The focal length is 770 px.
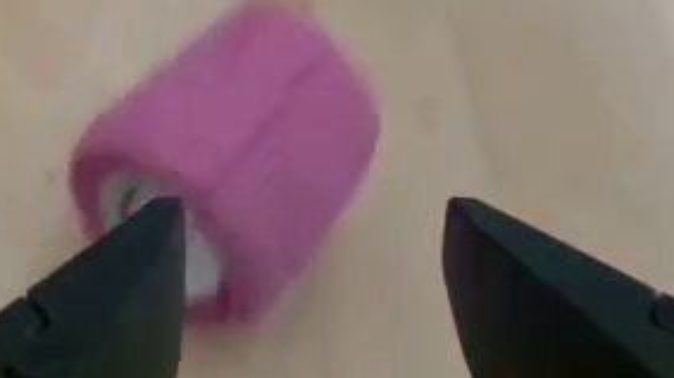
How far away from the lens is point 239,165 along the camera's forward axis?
0.131 m

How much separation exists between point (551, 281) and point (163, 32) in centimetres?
14.5

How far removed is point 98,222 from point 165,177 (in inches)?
1.06

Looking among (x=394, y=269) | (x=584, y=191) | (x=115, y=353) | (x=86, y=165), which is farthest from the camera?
(x=584, y=191)

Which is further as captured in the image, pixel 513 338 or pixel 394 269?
pixel 394 269

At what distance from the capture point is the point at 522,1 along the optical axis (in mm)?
269

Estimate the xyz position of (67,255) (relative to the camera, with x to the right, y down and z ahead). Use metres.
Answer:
(-0.057, 0.014, 0.159)

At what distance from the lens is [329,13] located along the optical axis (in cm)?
22.9

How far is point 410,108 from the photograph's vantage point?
221 millimetres

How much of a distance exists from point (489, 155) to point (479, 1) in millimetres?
65

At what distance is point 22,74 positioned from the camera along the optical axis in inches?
6.96

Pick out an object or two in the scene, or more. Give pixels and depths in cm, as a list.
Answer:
- pink roll (225, 153): 13.0 cm

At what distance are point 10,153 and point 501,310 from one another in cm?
11.9

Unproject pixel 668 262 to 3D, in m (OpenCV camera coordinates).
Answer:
(0.091, 0.020, 0.228)

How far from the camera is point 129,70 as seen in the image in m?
0.189

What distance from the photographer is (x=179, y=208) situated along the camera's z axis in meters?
0.101

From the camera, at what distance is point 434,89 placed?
23.0cm

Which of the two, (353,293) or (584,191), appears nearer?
(353,293)
